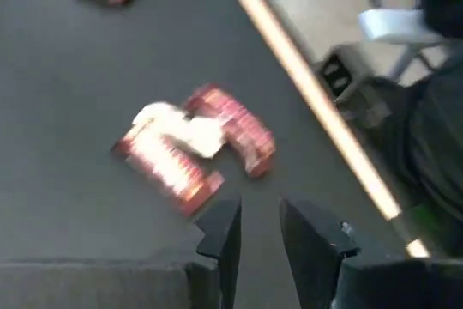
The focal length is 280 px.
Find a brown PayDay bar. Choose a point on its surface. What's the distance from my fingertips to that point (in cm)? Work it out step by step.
Where the fingertips would meet: pixel (261, 205), depth: about 11.0 cm
Brown PayDay bar: pixel (211, 102), depth: about 24.5 cm
Ahead = object depth - fingertip depth = 24.5 - 11.0 = 13.5 cm
Right of the fingertips: about -3.1 cm
Down from the fingertips: about -6.7 cm
Distance = sqrt(ahead^2 + right^2 + down^2) = sqrt(13.5^2 + (-3.1)^2 + (-6.7)^2) = 15.4 cm
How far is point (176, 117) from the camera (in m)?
0.237
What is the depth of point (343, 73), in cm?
27.4
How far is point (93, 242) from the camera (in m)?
0.196
